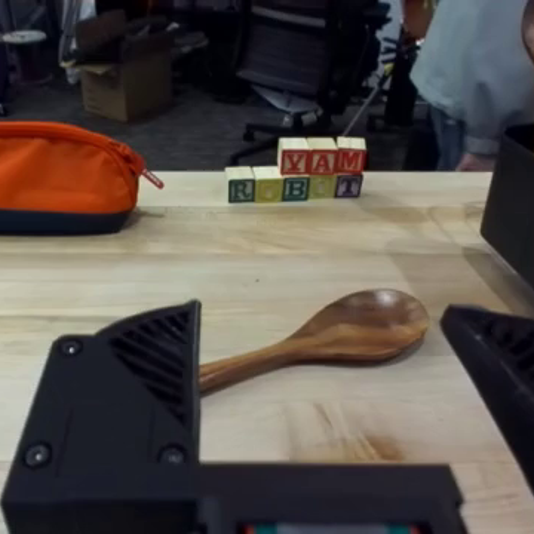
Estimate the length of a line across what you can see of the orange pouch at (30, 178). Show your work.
True size ≈ 10.7 cm
Edges: (30, 122), (30, 233)
Apparent size = 233 - 122 = 111 px
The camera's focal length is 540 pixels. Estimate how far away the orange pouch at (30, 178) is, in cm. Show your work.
Depth = focal length × true size / apparent size = 540 × 10.7 / 111 = 52.1 cm
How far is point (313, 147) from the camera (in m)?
0.576
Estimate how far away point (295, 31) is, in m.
2.220
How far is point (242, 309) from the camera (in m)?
0.453
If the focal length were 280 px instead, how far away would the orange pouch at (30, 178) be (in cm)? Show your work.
Depth = focal length × true size / apparent size = 280 × 10.7 / 111 = 27.0 cm
